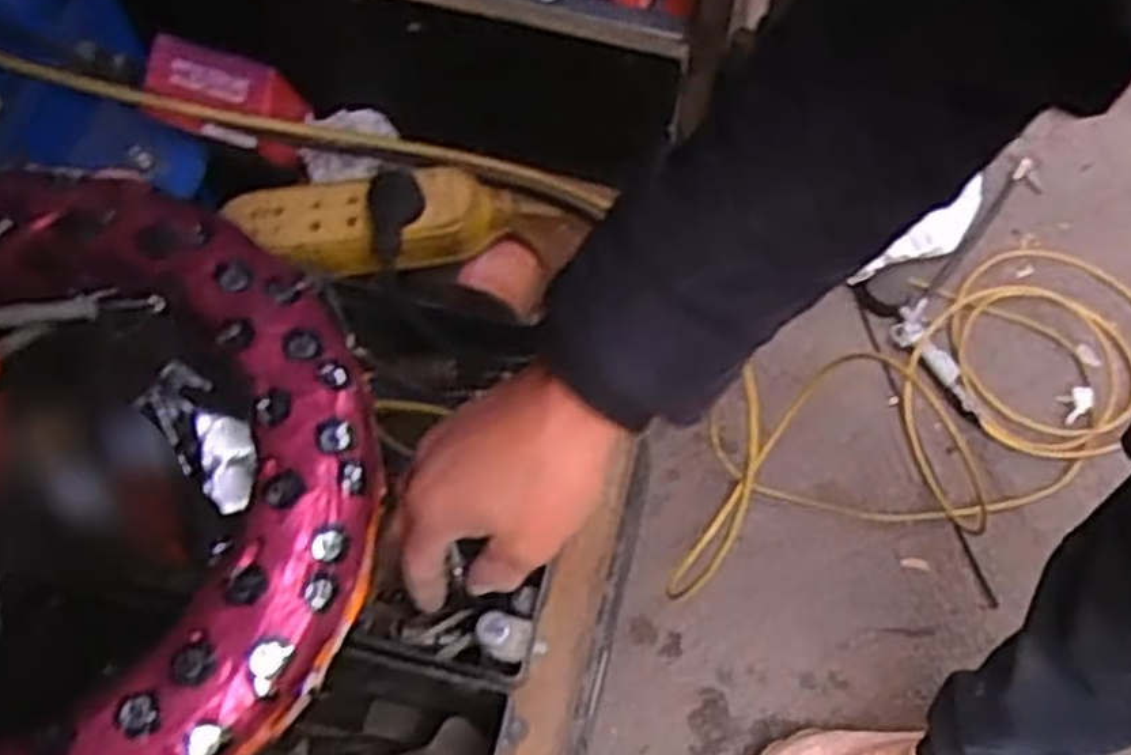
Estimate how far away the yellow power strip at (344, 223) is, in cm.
64.9
